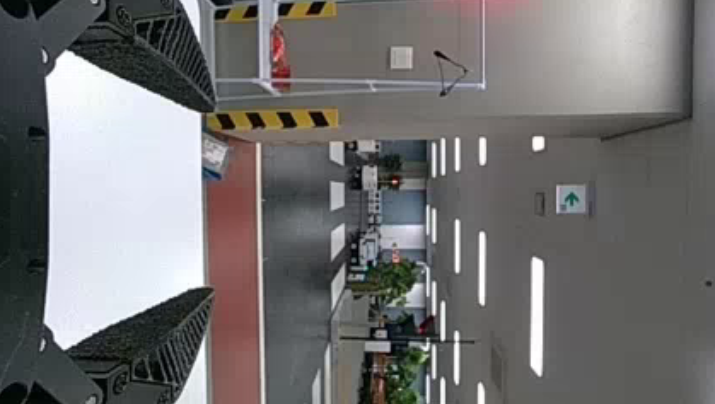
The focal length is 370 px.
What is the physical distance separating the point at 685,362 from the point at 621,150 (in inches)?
52.38

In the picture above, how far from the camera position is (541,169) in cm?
387.8

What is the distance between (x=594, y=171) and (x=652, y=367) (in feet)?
4.602

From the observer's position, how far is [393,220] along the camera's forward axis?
9.647 m

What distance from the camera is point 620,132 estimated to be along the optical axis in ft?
7.921

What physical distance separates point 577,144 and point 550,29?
1475mm

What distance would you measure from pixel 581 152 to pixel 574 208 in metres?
0.517

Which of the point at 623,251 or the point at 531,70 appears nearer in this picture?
the point at 531,70

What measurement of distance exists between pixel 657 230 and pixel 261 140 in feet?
8.747

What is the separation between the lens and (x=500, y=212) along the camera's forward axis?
5369mm

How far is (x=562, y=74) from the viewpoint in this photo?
1.979 m

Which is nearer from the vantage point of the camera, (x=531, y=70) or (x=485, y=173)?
(x=531, y=70)

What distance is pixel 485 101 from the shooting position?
2025mm

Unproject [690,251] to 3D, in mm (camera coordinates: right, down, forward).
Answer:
(1772, 264, 1946)

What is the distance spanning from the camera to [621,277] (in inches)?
99.45

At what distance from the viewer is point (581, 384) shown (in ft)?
10.126

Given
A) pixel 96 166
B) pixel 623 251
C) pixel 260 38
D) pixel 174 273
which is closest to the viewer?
pixel 96 166

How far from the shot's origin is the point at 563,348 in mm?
3380

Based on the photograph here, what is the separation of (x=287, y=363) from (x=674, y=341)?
3.343 metres

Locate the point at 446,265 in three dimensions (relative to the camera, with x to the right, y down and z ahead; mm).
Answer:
(2103, 1496, 8775)

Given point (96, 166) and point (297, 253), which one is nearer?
point (96, 166)

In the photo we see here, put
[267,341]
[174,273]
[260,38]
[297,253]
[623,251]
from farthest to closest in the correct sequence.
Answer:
[297,253] → [267,341] → [623,251] → [260,38] → [174,273]

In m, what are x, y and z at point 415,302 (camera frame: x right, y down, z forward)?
(1.502, 2.609, 9.593)
